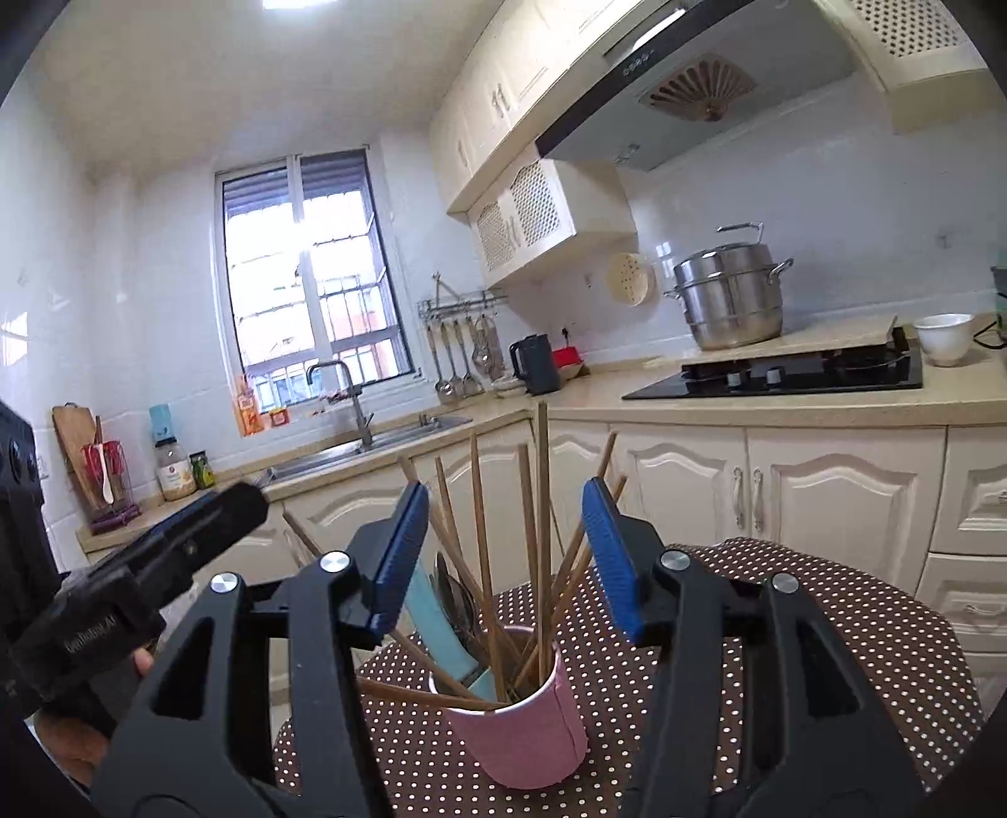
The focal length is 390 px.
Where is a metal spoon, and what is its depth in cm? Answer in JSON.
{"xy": [445, 393], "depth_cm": 178.5}
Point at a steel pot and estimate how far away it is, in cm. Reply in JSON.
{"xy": [729, 285], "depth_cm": 78.2}
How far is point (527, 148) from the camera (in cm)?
130.4
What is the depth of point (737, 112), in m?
0.775
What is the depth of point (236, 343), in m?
1.471
